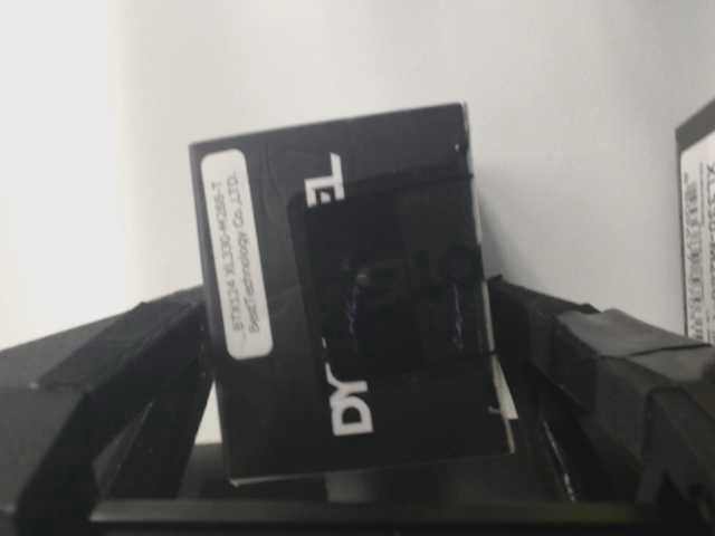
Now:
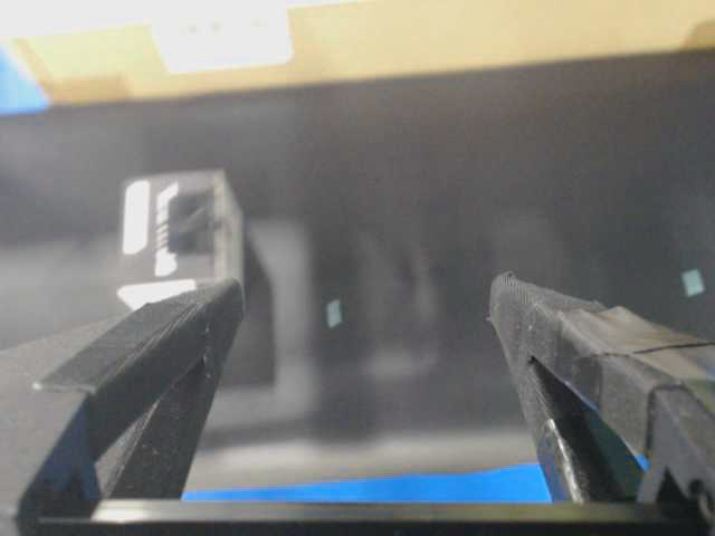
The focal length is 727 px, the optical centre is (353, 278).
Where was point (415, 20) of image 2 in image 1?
hidden
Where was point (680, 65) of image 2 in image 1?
out of view
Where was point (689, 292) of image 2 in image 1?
out of view
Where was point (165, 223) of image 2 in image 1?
out of view
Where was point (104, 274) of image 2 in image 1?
out of view
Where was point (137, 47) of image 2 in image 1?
hidden
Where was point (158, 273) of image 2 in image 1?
out of view
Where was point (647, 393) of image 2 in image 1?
on the gripper
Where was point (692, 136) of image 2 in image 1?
out of view
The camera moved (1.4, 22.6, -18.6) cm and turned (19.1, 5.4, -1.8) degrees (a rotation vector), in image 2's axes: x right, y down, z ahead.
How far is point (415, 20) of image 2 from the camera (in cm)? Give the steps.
Match in image 1: hidden, so can't triangulate
Depth ≈ 39.3 cm
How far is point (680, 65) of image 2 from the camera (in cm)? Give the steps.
Match in image 1: out of view, so can't triangulate
Depth ≈ 43.4 cm
